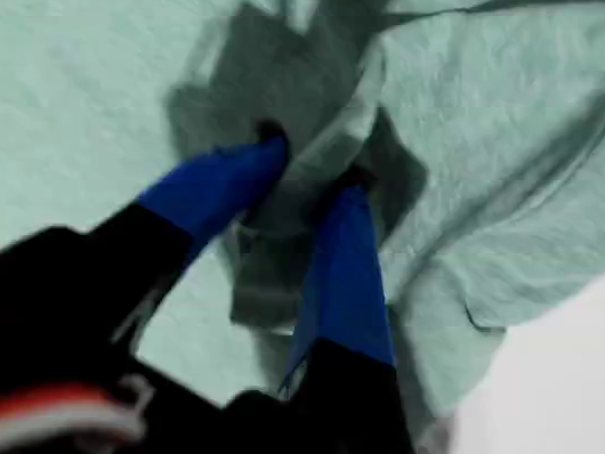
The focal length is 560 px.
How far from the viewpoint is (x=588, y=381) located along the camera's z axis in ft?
0.720

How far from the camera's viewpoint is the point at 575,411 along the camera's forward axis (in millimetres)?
227

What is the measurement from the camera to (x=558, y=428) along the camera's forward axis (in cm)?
23.3

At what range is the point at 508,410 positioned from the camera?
0.235 metres
